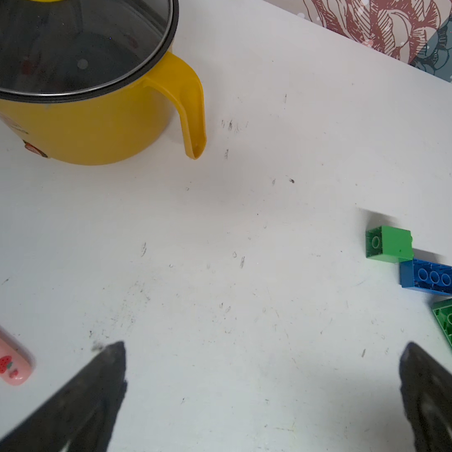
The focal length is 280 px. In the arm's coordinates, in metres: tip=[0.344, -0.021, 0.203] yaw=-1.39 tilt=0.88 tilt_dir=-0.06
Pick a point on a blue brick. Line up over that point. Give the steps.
Blue brick: at (426, 277)
Spot straight below the gripper: (205, 329)
Gap right in the image ~ 0.246 m
Gap up in the image ~ 0.050 m
Image right, in the arm's axes = (cos(yaw), sin(yaw)) = (cos(-1.39), sin(-1.39)) = (0.180, -0.984)
Image up, in the arm's axes = (-sin(yaw), cos(yaw)) = (0.984, 0.180)
Move = gap right * image right + gap up * image up = 0.246 * (0.180, -0.984) + 0.050 * (0.984, 0.180) = (0.093, -0.233) m
Target = tip + move = (0.344, -0.021) + (0.093, -0.233) = (0.437, -0.254) m
Distance to move = sqrt(0.093**2 + (-0.233)**2) = 0.251 m
Lined up already (within 0.02 m)? 0.251 >= 0.02, so no
